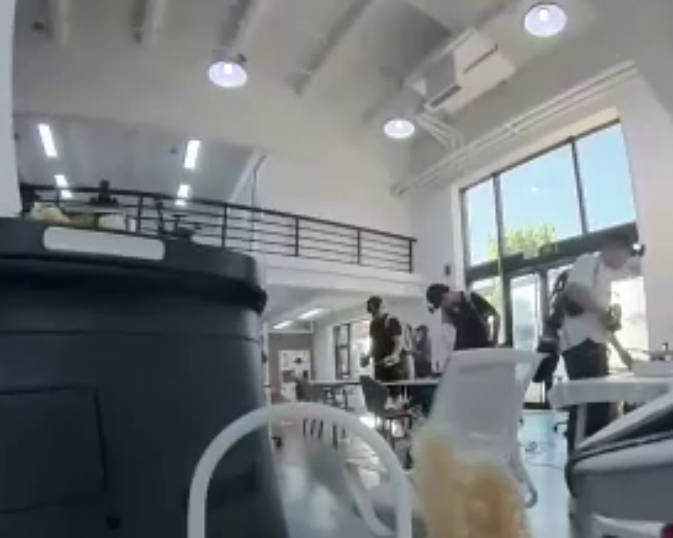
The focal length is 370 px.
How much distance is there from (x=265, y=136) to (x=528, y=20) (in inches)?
168.35

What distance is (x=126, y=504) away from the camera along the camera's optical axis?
1.251 feet

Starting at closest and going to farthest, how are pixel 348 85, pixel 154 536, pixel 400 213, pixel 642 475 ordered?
1. pixel 642 475
2. pixel 154 536
3. pixel 348 85
4. pixel 400 213

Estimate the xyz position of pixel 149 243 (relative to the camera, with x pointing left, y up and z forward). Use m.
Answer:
(0.212, 0.034, 0.430)

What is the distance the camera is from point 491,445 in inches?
38.58

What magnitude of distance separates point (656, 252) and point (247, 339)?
4.918 meters

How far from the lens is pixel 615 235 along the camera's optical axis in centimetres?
424.2

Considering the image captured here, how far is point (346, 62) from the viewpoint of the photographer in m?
5.941

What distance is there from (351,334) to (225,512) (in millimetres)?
6282

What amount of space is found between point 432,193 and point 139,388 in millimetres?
7494

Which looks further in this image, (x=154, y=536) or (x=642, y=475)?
(x=154, y=536)

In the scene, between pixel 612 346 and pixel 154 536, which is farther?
pixel 612 346

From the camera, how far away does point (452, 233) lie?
22.483ft

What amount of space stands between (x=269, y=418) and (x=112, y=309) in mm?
259

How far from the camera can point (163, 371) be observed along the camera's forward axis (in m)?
0.466

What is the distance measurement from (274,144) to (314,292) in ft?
8.660

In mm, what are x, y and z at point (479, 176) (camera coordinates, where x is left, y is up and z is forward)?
(-2532, 1794, 6562)

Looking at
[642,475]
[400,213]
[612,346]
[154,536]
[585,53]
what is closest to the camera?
[642,475]

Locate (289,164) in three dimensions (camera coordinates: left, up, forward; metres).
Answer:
(0.831, 1.809, 6.696)

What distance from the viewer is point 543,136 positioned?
5.227m

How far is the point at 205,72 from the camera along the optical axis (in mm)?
5850

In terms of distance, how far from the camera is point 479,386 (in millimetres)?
933

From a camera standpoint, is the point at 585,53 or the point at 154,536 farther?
the point at 585,53
